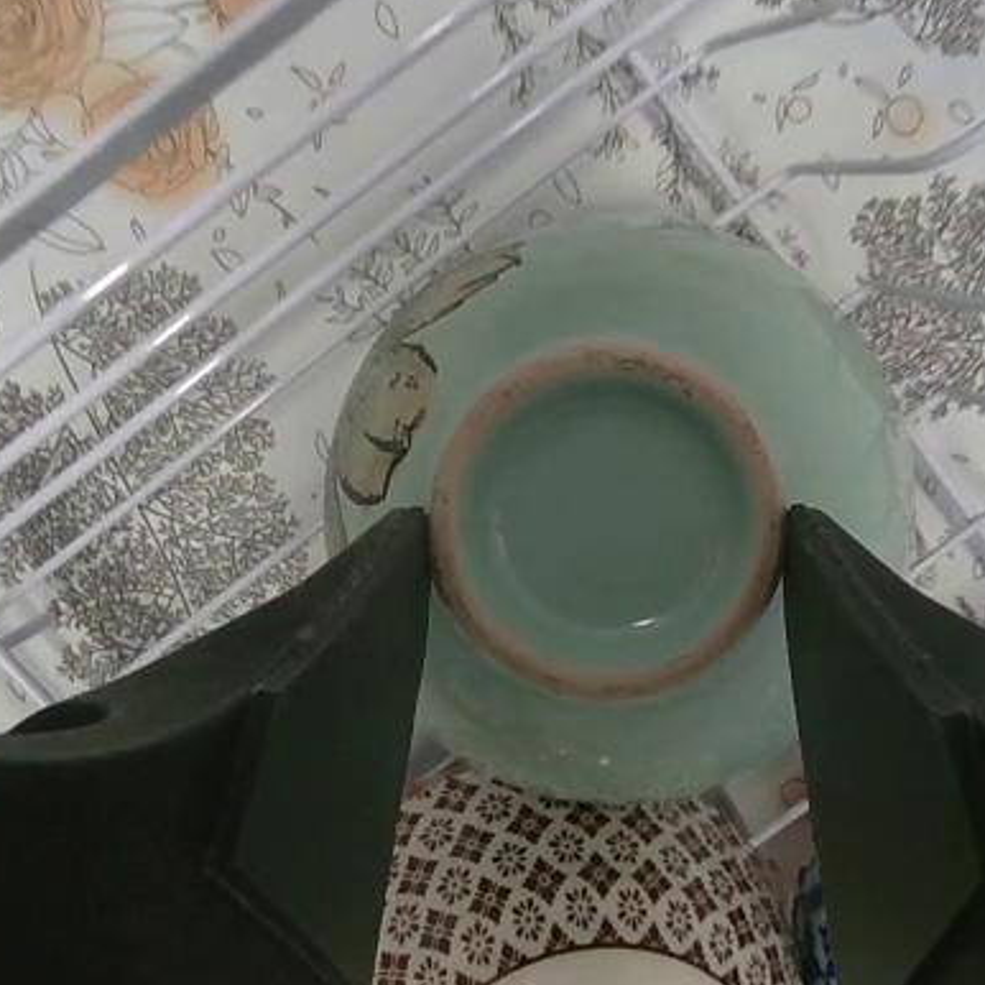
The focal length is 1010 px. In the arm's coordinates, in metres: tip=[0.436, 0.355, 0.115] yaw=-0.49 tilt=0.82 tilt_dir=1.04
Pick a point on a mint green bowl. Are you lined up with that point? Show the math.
Mint green bowl: pixel (603, 404)
Spot straight below the gripper: (609, 532)
Gap right in the image ≈ 0.000 m
Gap up in the image ≈ 0.019 m
Image right, in the arm's axes = (cos(yaw), sin(yaw)) = (cos(-0.49), sin(-0.49)) = (0.882, -0.471)
Image up, in the arm's axes = (-sin(yaw), cos(yaw)) = (0.471, 0.882)
Move = gap right × image right + gap up × image up = 0.000 × (0.882, -0.471) + 0.019 × (0.471, 0.882) = (0.009, 0.017) m
Goal = tip + move = (0.436, 0.355) + (0.009, 0.017) = (0.445, 0.372) m
Distance to move = √(0.009² + 0.017²) = 0.019 m
Lined up (within 0.02 m)? 0.019 < 0.02, so yes
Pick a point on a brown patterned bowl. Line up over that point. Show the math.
Brown patterned bowl: pixel (524, 896)
Spot straight below the gripper: (609, 532)
Gap right in the image ≈ -0.014 m
Gap up in the image ≈ -0.072 m
Image right, in the arm's axes = (cos(yaw), sin(yaw)) = (cos(-0.49), sin(-0.49)) = (0.882, -0.471)
Image up, in the arm's axes = (-sin(yaw), cos(yaw)) = (0.471, 0.882)
Move = gap right × image right + gap up × image up = -0.014 × (0.882, -0.471) + (-0.072) × (0.471, 0.882) = (-0.046, -0.057) m
Goal = tip + move = (0.436, 0.355) + (-0.046, -0.057) = (0.390, 0.298) m
Distance to move = √((-0.046)² + (-0.057)²) = 0.073 m
Lined up to begin with (within 0.02 m)? 0.073 ≥ 0.02, so no
